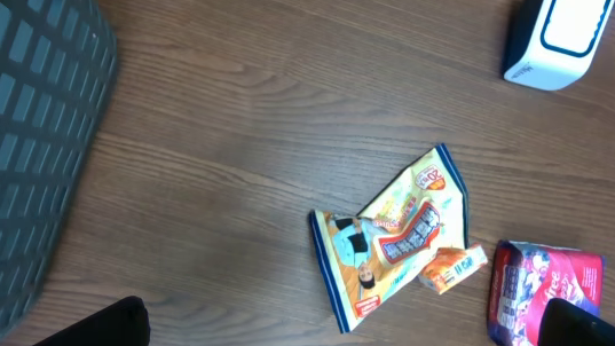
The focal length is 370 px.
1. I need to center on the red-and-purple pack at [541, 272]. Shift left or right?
right
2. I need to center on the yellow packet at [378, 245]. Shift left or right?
right
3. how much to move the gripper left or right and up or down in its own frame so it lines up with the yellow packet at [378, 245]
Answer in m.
0.045 meters right, 0.172 meters down
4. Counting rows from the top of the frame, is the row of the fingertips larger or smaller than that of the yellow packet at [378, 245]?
larger
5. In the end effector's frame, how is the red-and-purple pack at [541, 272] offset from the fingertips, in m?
0.241 meters right, 0.212 meters down, 0.281 meters forward
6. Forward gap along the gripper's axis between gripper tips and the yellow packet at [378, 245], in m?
0.278 meters
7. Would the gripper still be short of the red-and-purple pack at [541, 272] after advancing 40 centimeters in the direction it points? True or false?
false
